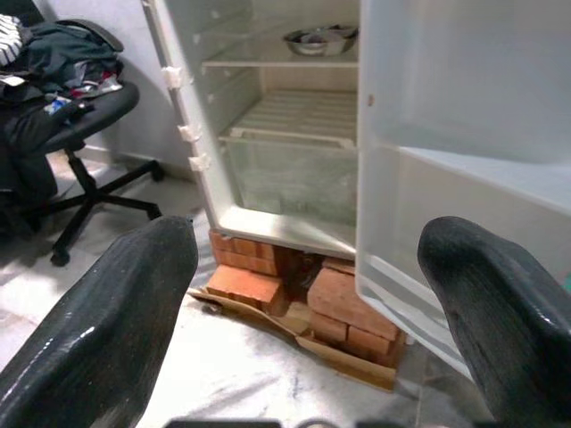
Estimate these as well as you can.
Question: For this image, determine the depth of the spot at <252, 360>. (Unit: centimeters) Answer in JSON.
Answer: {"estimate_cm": 90.3}

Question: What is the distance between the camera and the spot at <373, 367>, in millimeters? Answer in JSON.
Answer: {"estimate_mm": 810}

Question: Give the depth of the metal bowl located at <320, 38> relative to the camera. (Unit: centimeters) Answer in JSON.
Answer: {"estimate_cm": 70.1}

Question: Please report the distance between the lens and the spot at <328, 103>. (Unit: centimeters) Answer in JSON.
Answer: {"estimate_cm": 88.5}

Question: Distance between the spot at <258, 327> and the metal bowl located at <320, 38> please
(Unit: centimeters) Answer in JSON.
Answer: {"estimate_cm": 71.7}

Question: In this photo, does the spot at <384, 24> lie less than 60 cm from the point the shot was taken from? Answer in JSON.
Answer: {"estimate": true}

